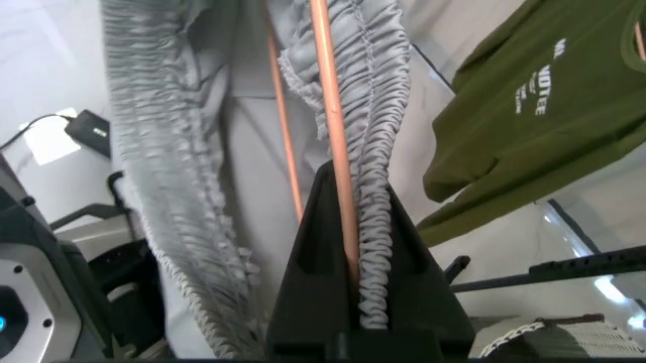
The real-world distance between point (600, 239) and point (25, 38) is approximately 2.40 m.
The camera is separated from point (600, 239) by 1.41 m.
The vector from point (447, 232) to point (593, 186) has a length of 1.09 m.
